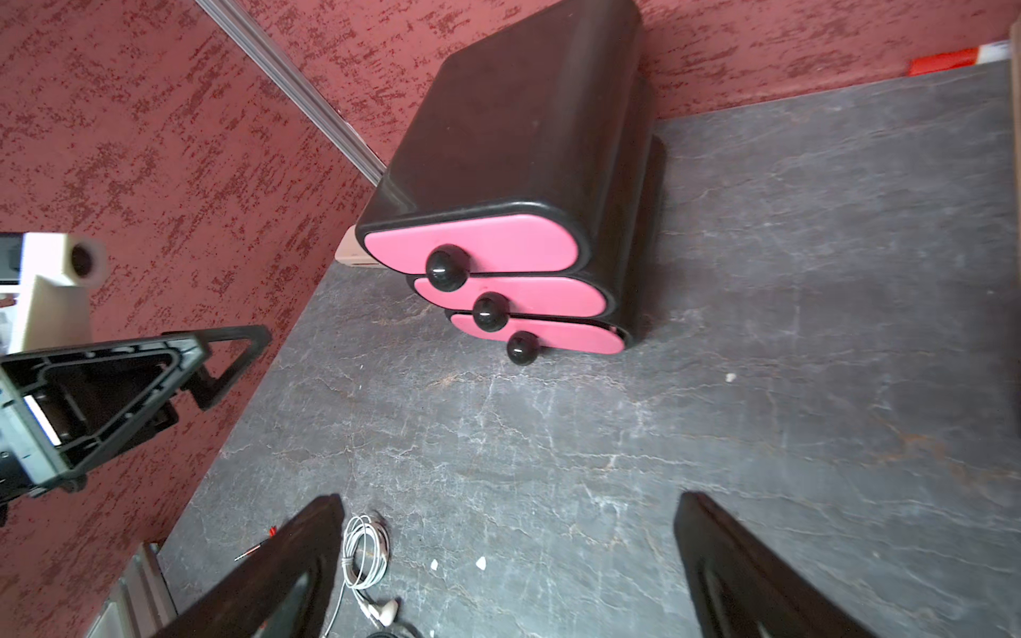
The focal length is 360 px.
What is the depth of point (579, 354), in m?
0.340
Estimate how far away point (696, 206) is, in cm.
35.1
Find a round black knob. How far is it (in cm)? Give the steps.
Location: (448, 260)
Edges: (425, 268), (467, 268)
Span in pixels = 467 - 425 = 42 px
Physical span: about 2.8 cm
Distance = focal length * physical span / span in pixels = 360 * 2.8 / 42 = 24.0 cm
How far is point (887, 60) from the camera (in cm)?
32.5
